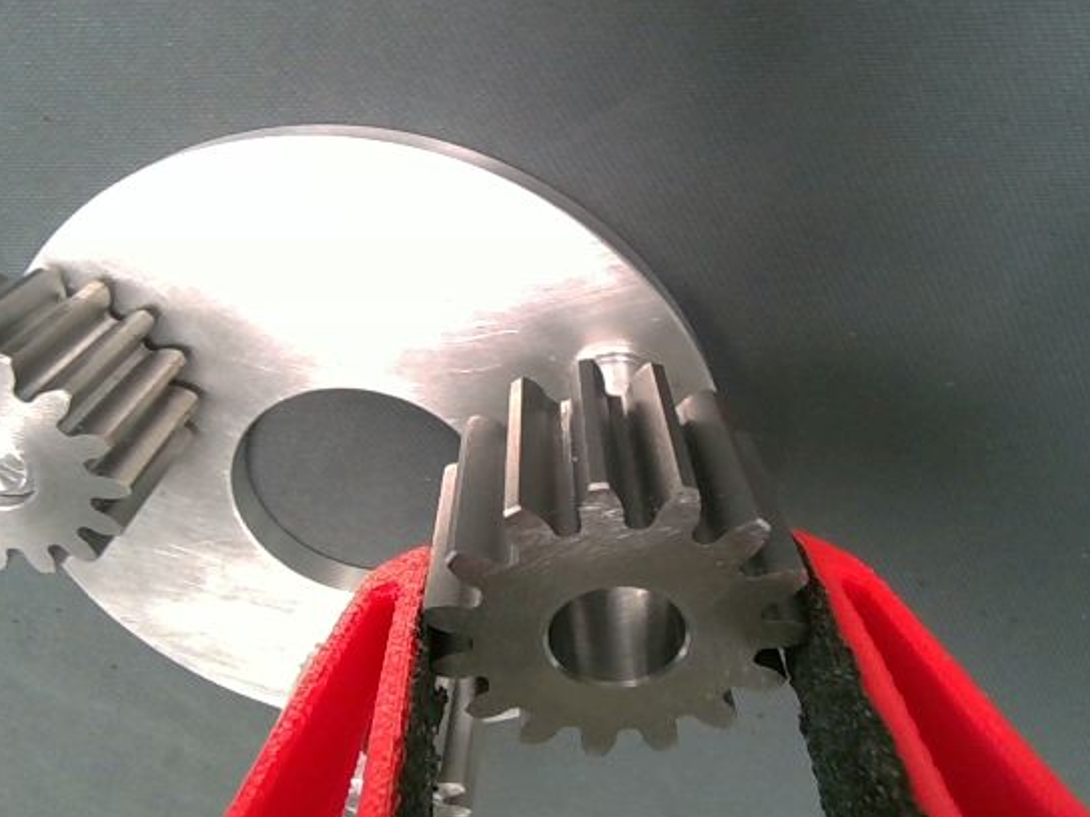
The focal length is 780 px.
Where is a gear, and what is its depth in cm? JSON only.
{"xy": [41, 415], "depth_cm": 10.7}
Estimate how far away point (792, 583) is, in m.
0.08
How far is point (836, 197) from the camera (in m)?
0.12
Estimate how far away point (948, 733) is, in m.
0.07
